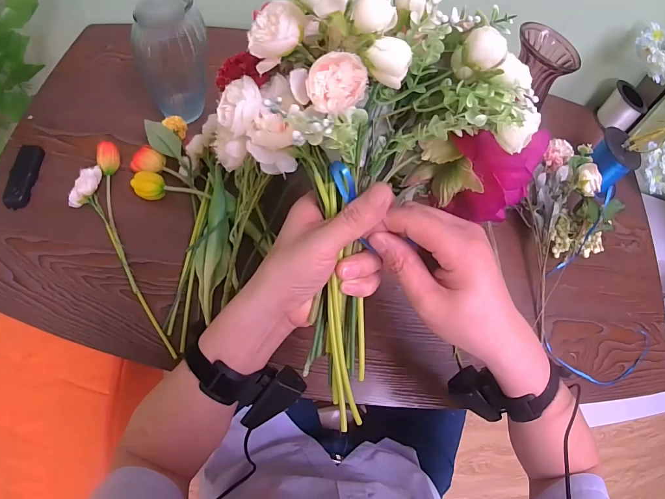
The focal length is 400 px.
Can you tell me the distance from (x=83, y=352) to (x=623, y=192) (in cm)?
112.6

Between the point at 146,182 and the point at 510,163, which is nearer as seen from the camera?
the point at 510,163

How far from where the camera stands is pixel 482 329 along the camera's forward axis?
0.27 metres

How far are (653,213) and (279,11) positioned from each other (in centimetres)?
108.0

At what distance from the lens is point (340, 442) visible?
52.9cm

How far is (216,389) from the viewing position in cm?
31.2

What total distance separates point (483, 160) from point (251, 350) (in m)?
0.24

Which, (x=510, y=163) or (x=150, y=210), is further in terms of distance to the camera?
(x=150, y=210)

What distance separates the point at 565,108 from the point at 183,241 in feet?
2.62

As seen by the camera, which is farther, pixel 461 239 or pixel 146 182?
pixel 146 182

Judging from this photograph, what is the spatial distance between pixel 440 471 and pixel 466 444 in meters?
0.69

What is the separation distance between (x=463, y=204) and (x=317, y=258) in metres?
0.14

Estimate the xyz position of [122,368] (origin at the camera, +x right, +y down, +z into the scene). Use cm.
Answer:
(-44.7, 26.6, 74.8)

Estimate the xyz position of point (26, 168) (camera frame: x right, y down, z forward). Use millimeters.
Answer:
(-470, -109, 469)

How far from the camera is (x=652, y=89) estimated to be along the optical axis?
2.086 ft

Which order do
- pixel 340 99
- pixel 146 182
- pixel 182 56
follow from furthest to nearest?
pixel 146 182 → pixel 182 56 → pixel 340 99

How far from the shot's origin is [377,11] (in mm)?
180

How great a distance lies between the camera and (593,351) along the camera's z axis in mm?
486

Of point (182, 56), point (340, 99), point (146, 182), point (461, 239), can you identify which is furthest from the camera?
point (146, 182)

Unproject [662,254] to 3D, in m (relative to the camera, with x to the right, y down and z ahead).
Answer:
(0.860, 0.042, 0.782)

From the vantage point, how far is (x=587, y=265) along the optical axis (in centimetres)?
53.4

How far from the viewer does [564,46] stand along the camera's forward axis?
1.416 ft

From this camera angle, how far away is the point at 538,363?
282mm
